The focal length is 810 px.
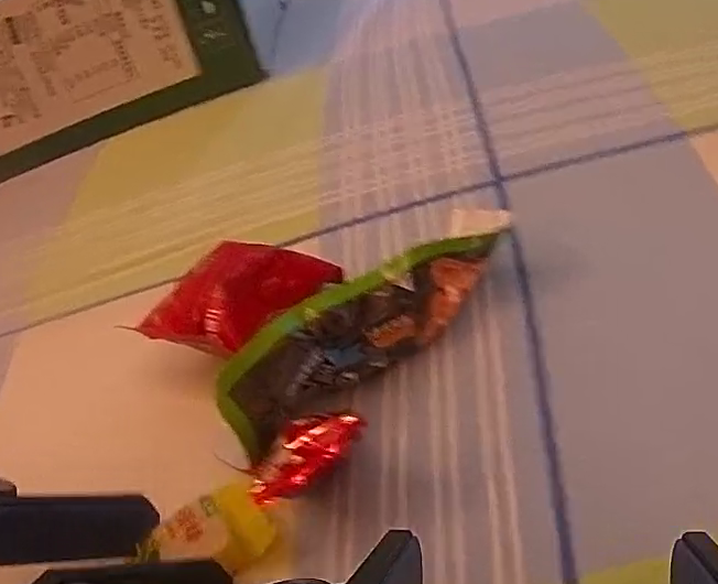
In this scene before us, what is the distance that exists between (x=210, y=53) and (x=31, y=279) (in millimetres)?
171

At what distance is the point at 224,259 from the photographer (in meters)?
0.284

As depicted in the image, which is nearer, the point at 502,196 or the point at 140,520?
the point at 140,520

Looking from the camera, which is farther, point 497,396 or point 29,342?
point 29,342

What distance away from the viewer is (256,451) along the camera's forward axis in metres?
0.224

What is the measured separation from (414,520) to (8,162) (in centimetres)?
41.2

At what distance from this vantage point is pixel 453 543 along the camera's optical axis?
0.204m

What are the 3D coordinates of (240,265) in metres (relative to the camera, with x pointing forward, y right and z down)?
(0.280, -0.041, -0.009)

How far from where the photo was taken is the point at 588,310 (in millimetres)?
251

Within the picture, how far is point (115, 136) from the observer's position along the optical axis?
1.634 ft

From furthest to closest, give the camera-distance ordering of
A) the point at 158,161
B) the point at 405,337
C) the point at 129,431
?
the point at 158,161 > the point at 129,431 > the point at 405,337

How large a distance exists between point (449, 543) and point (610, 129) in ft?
0.646

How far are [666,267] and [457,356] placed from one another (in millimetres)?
74

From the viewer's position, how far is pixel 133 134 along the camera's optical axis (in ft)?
1.601

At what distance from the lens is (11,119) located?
0.492m

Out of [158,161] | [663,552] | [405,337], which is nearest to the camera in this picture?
[663,552]

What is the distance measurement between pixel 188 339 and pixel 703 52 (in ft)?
0.879

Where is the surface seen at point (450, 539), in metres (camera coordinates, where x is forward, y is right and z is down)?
(0.205, 0.022, 0.063)

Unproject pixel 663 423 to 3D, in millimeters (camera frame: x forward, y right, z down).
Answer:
(209, 81, 35)

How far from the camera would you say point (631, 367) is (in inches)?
8.98

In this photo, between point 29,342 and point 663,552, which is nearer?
point 663,552

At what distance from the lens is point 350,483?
0.231 meters

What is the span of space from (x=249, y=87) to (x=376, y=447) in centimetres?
30.5
